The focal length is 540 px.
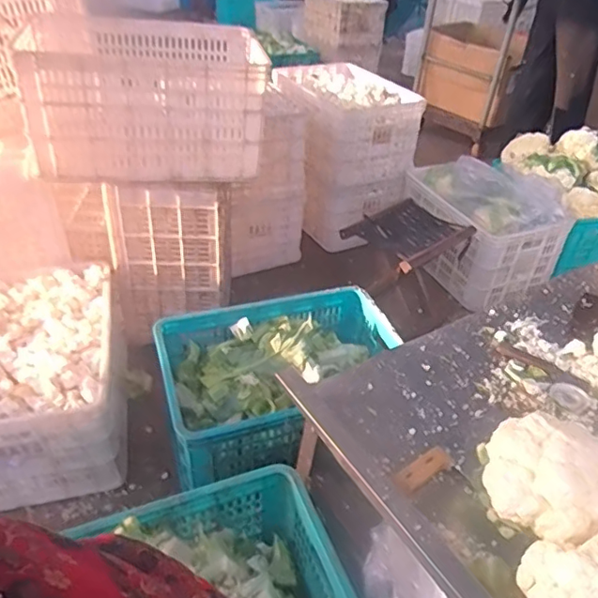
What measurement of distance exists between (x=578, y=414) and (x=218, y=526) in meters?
0.650

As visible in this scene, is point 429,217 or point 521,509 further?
point 429,217

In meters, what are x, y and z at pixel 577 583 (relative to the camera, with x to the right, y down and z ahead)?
(0.290, 0.296, 0.555)

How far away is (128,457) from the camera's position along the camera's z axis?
1.222 meters

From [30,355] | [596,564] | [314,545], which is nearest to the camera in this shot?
[596,564]

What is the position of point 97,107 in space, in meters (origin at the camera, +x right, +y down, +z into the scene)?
(-0.409, -0.388, 1.114)

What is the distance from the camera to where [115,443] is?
1100 mm

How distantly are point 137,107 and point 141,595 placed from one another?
1070 millimetres

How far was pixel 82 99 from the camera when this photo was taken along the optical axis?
109.3cm

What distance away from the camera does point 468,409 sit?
2.957ft

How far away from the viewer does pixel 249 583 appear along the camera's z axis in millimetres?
869

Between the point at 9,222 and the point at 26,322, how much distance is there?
299mm

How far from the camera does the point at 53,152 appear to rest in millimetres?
1121

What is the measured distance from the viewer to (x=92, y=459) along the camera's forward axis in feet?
3.600

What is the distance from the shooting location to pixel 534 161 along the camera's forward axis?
1.868 meters

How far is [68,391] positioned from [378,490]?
0.659 meters

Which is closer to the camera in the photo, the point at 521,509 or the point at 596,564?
the point at 596,564

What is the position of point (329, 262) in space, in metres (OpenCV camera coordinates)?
(0.112, -0.131, 1.952)

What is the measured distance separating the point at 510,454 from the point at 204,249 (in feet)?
2.895

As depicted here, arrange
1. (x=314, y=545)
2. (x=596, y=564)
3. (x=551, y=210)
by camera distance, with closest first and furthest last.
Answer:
(x=596, y=564)
(x=314, y=545)
(x=551, y=210)

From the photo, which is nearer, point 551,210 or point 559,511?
point 559,511

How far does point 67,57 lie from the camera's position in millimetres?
1050

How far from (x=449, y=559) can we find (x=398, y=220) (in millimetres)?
1123
